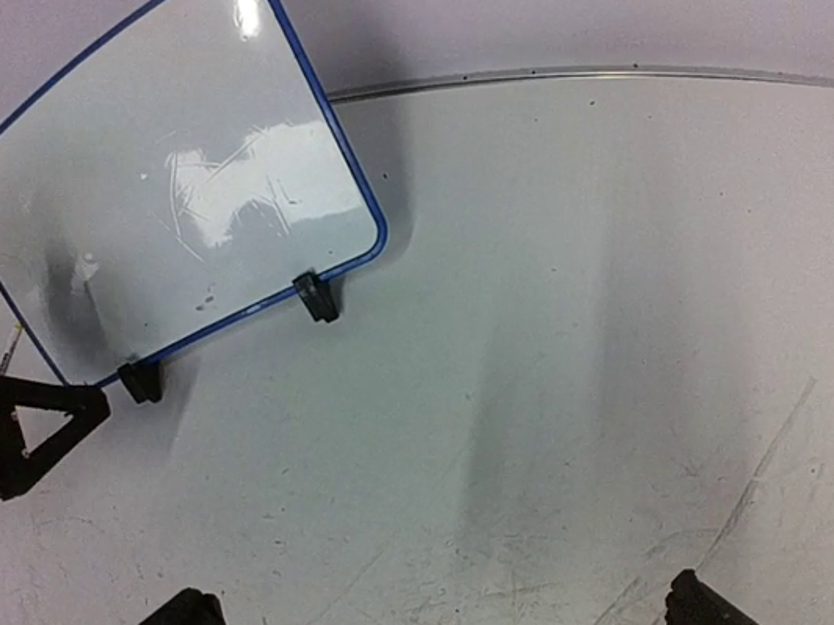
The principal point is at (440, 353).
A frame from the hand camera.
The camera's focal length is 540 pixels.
(1) What is the position of the blue strip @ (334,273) expressed in the camera frame? Axes: x right, y down, z forward. Answer in cm.
Solution: -6.7, -5.1, 33.7
